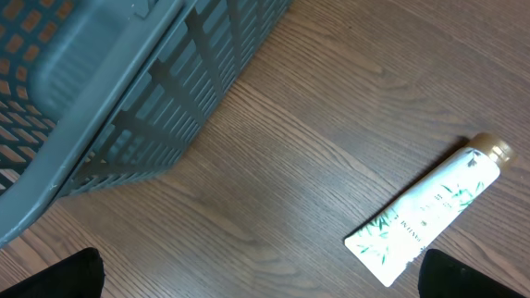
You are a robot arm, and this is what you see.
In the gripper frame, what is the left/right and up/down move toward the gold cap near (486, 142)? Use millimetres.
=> 269 mm right, then 62 mm down
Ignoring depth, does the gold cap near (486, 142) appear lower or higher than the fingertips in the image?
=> Higher
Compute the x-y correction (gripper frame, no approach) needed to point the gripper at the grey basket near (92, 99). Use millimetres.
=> 76 mm left, then 36 mm up
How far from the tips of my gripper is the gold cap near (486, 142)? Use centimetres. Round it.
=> About 37 cm
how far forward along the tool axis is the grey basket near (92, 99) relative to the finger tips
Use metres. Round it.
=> About 0.07 m
